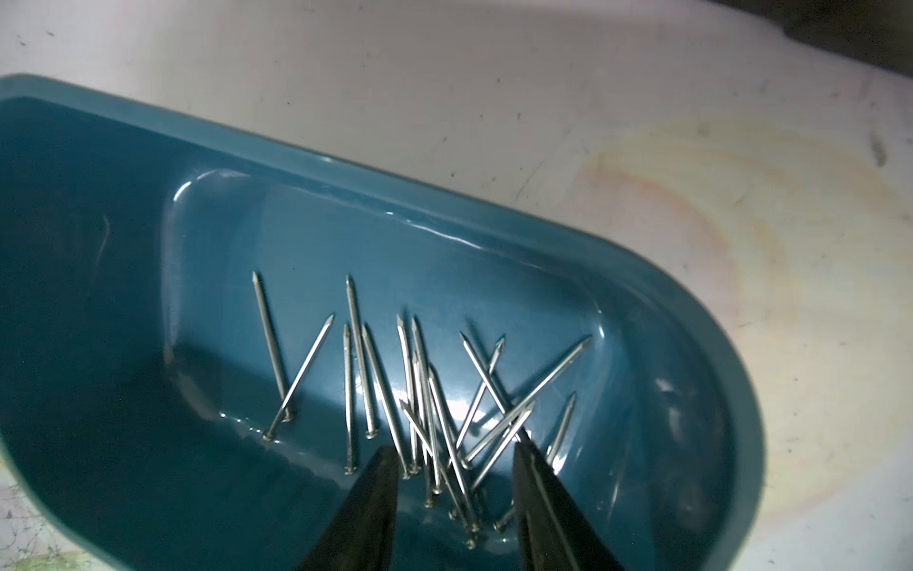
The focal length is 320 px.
L/R offset to the blue box at column 692, row 346 from the tips?
a. right: 4.7 centimetres
b. left: 4.7 centimetres
a
In its own camera frame, must the tool tip rise or drop to point straight at the blue box at column 692, row 346?
a. up
b. down
a
